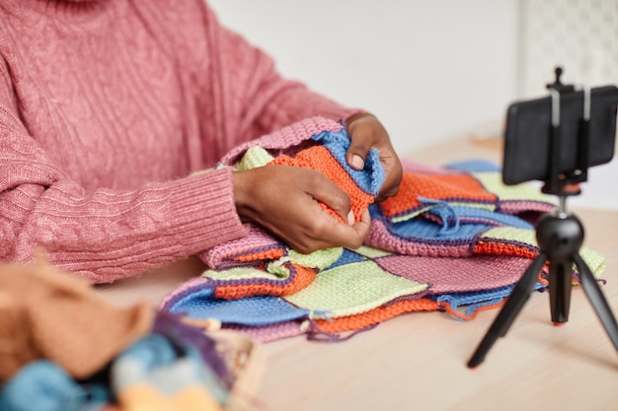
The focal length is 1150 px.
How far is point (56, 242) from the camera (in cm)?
105.6
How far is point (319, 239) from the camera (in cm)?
105.1
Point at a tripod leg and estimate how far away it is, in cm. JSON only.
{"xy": [508, 310], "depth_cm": 92.0}
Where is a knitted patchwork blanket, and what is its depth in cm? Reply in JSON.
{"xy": [397, 259], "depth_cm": 113.1}
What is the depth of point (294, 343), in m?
1.000
